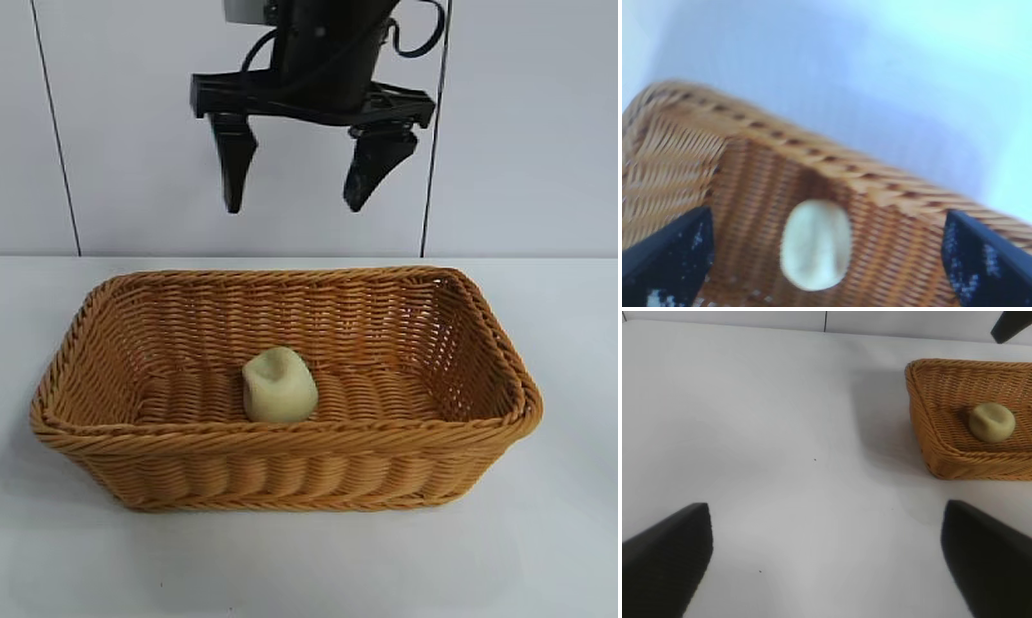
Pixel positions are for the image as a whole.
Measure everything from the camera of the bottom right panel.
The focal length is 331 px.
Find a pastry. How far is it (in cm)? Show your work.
Pixel: (991, 421)
Edge pixels: (991, 402), (991, 443)
Size in the image = 443 - 402 = 41 px
Actual size ≈ 6.2 cm
Distance from the camera = focal length * actual size / size in the image = 331 * 6.2 / 41 = 50.1 cm
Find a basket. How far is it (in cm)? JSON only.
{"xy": [955, 455], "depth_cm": 36.9}
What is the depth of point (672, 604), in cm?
9.7
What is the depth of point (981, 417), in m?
0.48
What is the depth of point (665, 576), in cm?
9.2
